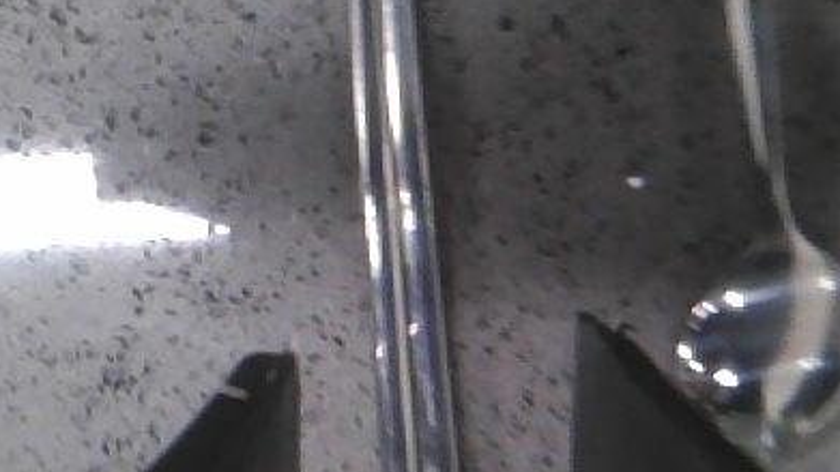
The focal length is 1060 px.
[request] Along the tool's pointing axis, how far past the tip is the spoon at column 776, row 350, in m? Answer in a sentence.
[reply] The remaining forward travel before the fingers are even with the spoon at column 776, row 350 is 0.069 m.
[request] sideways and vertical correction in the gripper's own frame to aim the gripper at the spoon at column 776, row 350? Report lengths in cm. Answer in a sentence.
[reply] The in-plane displacement from the gripper axis to the spoon at column 776, row 350 amounts to 6.0 cm to the right and 3.2 cm down.
